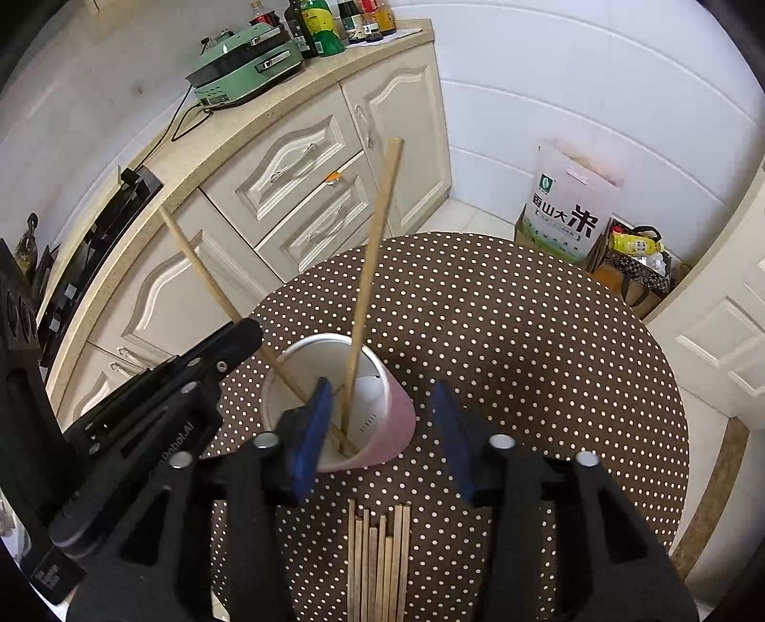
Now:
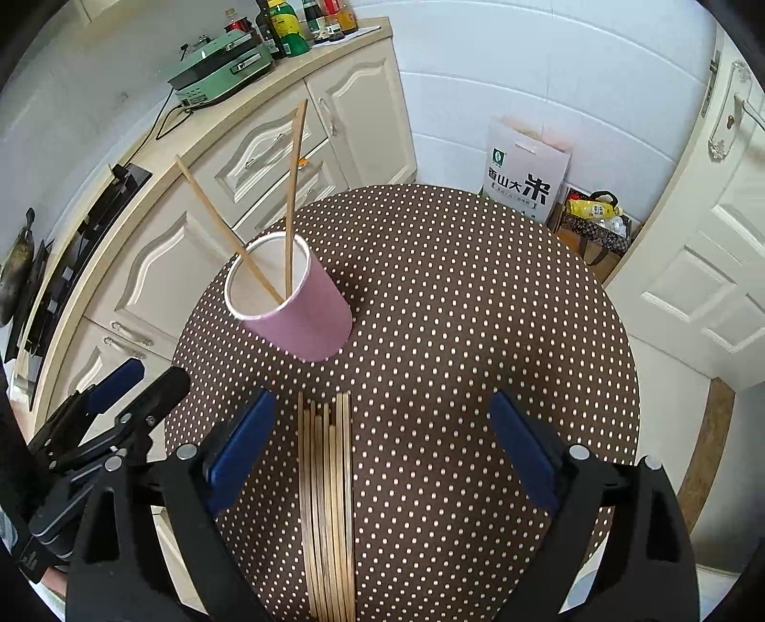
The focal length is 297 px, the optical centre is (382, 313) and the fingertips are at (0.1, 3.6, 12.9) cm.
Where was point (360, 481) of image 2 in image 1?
[416, 587]
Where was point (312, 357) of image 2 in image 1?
[366, 461]
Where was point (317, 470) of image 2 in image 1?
[369, 576]
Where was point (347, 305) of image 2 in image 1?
[410, 401]
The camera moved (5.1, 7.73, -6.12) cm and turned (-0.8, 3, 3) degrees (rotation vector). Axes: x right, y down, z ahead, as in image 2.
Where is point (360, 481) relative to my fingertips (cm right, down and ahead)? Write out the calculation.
In image 1: (416, 587)
Lens distortion: too large to triangulate
Depth by eye ≈ 23.4 cm
Right of the camera ≈ -1.9 cm
Down from the camera ≈ 15.1 cm
Offset = (right, down, depth) − fingertips = (-1.9, 15.1, 23.4) − (0.1, 3.6, 12.9) = (-2.0, 11.5, 10.5) cm
Would closing now pinch that exact spot? no
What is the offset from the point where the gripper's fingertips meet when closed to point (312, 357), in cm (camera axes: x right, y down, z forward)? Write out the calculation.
In image 1: (366, 461)
Lens distortion: too large to triangulate
Depth by eye ≈ 28.2 cm
Right of the camera ≈ -6.8 cm
Down from the camera ≈ 4.3 cm
Offset = (right, down, depth) − fingertips = (-6.8, 4.3, 28.2) − (0.1, 3.6, 12.9) = (-6.9, 0.7, 15.3) cm
Would closing now pinch that exact spot? no
